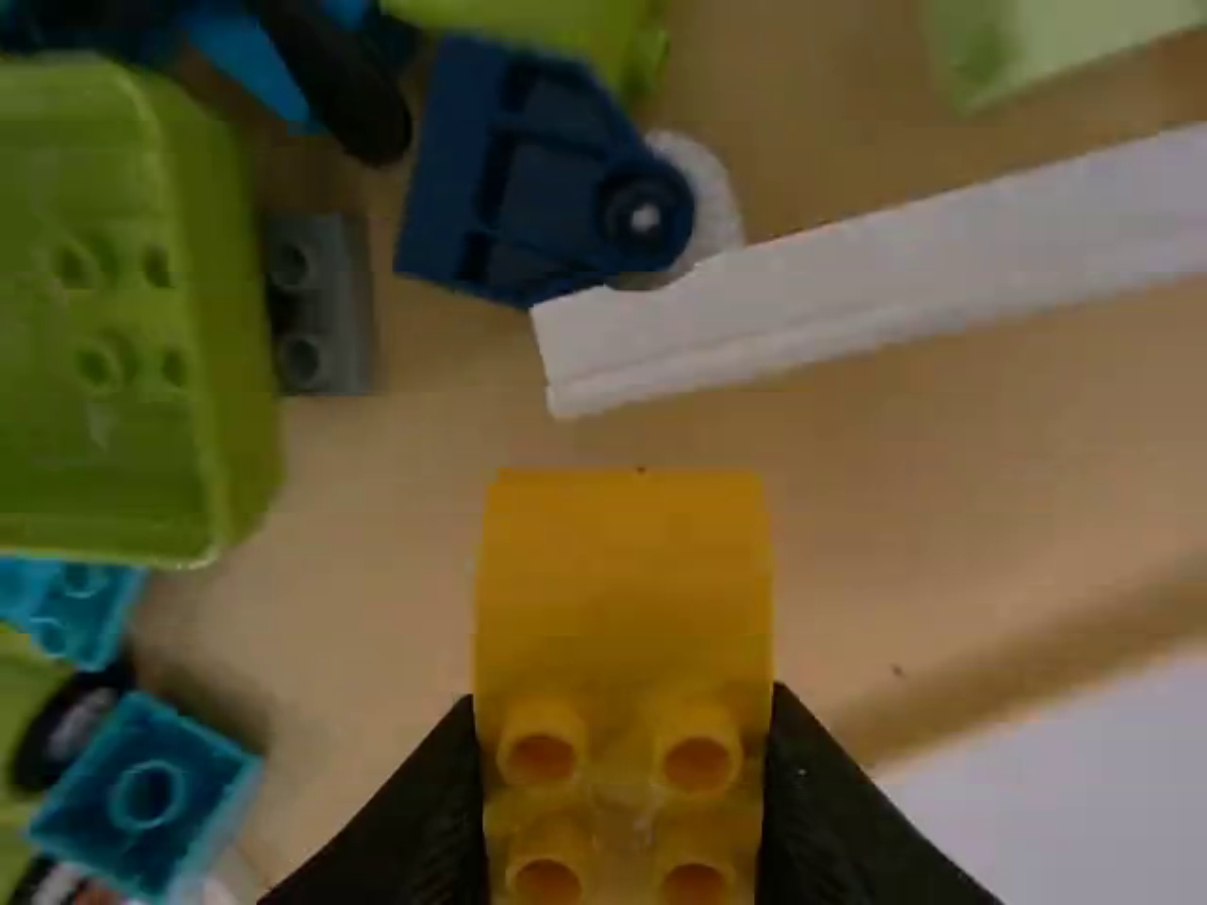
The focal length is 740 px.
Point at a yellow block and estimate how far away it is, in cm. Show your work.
Position in the image: (623, 649)
Opposite edges: (476, 688), (770, 688)
Apparent span = 770 − 476 = 294 px
Real span ≈ 3.2 cm
Distance from the camera = focal length × real span / apparent span = 740 × 3.2 / 294 = 8.1 cm
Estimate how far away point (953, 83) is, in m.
0.111
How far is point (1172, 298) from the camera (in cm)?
11.7
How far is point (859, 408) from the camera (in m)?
0.130
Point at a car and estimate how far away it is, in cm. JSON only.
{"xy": [51, 706], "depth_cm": 15.0}
